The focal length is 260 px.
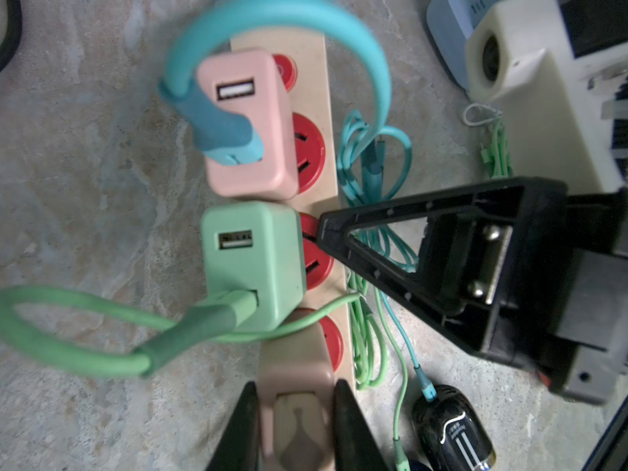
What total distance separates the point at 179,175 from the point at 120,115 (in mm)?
58

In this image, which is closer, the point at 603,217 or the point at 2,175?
the point at 603,217

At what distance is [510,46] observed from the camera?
0.116 meters

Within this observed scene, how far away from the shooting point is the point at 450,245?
0.129 meters

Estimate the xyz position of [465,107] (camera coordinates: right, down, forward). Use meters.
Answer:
(0.152, -0.121, 0.280)

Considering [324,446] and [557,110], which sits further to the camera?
[557,110]

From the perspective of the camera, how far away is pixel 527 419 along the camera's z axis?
280 millimetres

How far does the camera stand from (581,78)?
0.113 metres

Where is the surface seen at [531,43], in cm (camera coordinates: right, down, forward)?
(8.8, -7.3, 11.5)

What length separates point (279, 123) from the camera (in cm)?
8.8

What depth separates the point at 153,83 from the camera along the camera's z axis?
197 millimetres

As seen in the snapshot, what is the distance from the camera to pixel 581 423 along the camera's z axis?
298 mm

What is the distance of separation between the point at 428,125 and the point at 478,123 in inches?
2.21

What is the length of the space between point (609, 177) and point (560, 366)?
72 millimetres

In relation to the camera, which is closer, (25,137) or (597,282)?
(597,282)

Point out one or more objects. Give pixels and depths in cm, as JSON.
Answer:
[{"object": "peach rubber-sleeved USB plug", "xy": [296, 428], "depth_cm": 6.9}, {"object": "beige power strip", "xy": [321, 73], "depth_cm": 13.3}]

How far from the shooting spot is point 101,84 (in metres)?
0.187

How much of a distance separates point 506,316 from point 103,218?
0.799 ft
